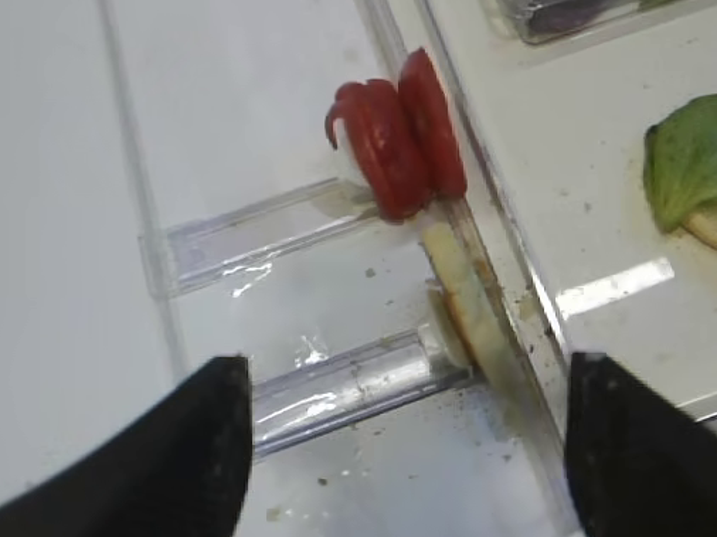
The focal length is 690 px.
Query: Are the gripper and the tomato slices @ column 394, row 140 aligned to within 0.025 meters?
[a] Yes
[b] No
Result: a
Query: would 0.1 meters of forward travel leave the gripper short of the tomato slices @ column 394, row 140
[a] Yes
[b] No
Result: a
